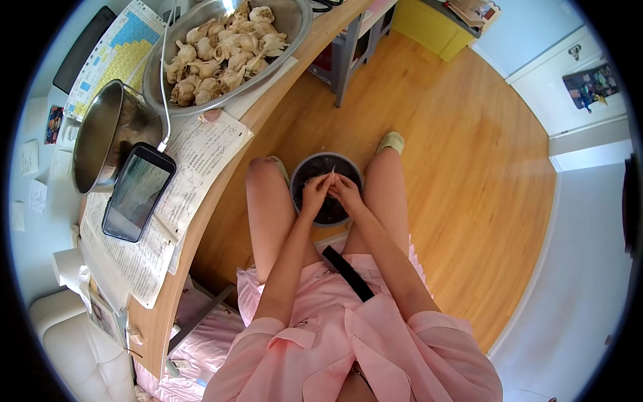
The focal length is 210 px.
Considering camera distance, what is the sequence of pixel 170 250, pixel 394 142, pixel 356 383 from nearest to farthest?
pixel 356 383 → pixel 170 250 → pixel 394 142

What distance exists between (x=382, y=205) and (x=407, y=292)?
23.3cm

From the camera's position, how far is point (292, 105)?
1003 millimetres

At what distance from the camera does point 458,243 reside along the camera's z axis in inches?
39.61

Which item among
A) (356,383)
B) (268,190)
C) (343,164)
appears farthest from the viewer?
(343,164)

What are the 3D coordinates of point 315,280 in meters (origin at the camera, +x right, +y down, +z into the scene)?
(-0.022, 0.180, 0.471)

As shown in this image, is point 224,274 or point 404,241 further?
point 224,274

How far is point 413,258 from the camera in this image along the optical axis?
634mm

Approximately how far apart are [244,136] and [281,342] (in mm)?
300

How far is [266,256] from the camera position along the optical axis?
1.544 ft

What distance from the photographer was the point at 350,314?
0.955 ft

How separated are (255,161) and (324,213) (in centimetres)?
35.9

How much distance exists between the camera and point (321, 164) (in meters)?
0.748

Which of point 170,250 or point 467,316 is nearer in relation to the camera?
point 170,250

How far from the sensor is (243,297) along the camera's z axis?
58.0 cm

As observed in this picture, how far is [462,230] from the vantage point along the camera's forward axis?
3.331 ft

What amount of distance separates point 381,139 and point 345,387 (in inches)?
41.12

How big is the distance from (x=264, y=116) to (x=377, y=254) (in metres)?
0.344

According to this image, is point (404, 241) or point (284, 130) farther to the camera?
point (284, 130)

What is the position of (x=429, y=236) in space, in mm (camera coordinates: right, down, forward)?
(570, 170, 1011)

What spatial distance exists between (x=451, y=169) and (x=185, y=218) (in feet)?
4.008

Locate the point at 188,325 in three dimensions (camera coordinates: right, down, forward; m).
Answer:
(-0.503, 0.447, 0.539)

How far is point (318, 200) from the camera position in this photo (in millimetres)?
525
